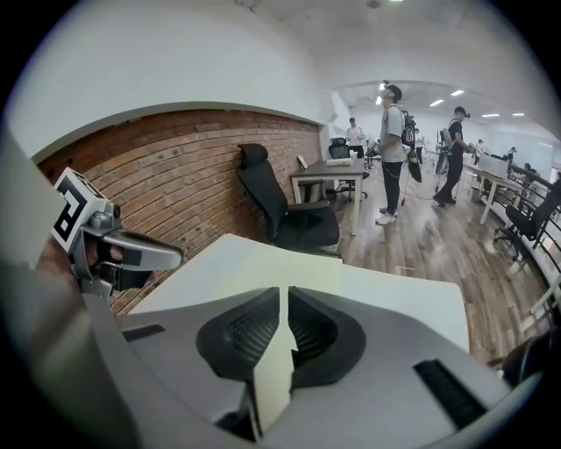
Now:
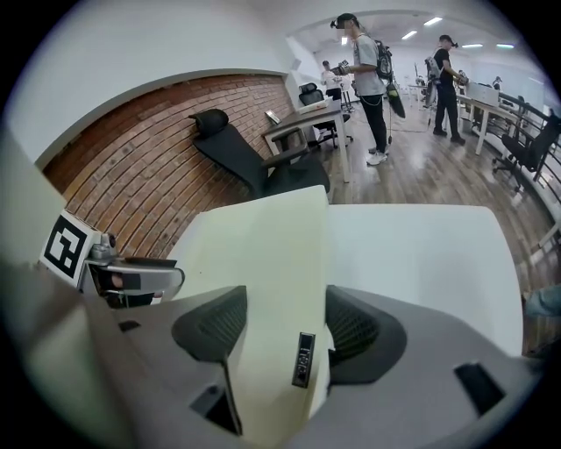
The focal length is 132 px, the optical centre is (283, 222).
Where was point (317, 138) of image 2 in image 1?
[335, 188]
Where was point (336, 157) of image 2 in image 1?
[348, 209]
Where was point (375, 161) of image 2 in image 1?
[383, 221]
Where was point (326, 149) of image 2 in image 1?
[341, 200]
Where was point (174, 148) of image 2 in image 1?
[217, 167]
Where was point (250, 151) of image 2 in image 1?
[277, 188]
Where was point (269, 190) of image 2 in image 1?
[285, 226]
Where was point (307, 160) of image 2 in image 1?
[323, 209]
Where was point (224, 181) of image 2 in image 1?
[248, 208]
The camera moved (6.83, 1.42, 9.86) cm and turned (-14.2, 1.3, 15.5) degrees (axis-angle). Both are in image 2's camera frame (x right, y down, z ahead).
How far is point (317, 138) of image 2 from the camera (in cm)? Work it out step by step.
Same point in image 1: (335, 188)
Lens distortion: too large to triangulate
Depth ≈ 232.1 cm
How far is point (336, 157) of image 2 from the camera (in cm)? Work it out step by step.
Same point in image 1: (348, 209)
Lens distortion: too large to triangulate
Depth ≈ 181.3 cm
